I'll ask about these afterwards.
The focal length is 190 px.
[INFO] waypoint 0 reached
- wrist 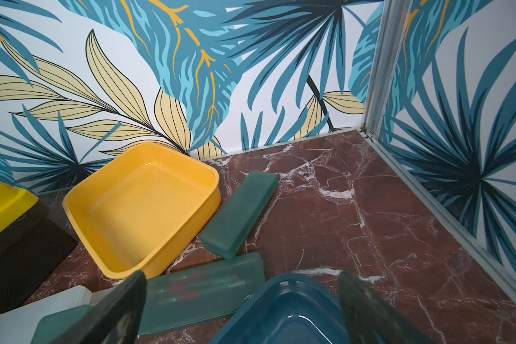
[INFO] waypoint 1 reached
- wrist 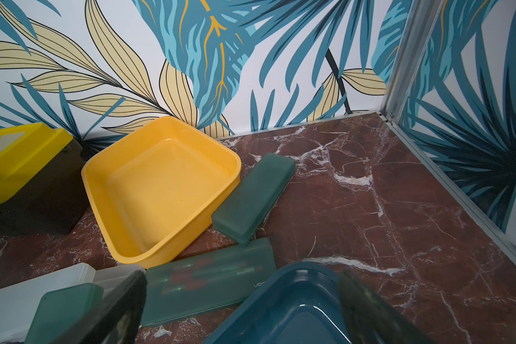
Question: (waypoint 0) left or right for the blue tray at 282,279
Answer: The blue tray at 282,279? right.

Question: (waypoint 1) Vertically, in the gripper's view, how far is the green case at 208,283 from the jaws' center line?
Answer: Moving 16.9 cm down aligns it.

